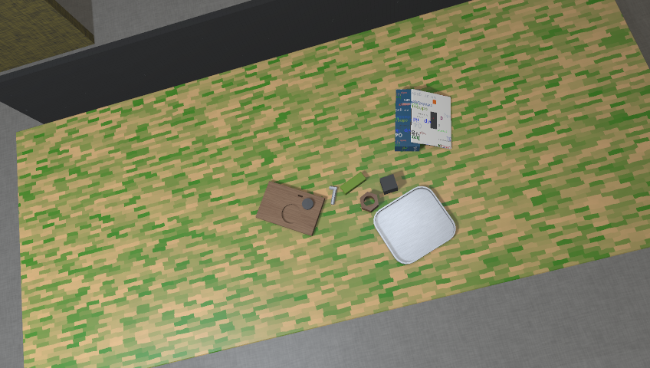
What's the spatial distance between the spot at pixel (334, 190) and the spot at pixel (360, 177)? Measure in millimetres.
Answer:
66
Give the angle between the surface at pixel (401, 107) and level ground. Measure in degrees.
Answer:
0
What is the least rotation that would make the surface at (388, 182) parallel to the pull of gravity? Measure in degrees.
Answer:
90
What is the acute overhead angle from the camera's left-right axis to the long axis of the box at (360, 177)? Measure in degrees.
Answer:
35
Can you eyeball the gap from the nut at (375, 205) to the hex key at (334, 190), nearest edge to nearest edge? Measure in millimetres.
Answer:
56
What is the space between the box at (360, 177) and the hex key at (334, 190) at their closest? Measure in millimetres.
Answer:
7
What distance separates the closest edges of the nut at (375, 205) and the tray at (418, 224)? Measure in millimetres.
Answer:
8
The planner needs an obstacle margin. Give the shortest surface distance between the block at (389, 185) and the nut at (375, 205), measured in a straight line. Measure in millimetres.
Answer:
17
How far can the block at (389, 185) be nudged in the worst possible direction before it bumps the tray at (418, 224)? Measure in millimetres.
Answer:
17
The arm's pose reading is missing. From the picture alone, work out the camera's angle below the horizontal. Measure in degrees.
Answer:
73
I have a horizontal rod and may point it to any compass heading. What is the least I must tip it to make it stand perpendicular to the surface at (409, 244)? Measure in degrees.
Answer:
90
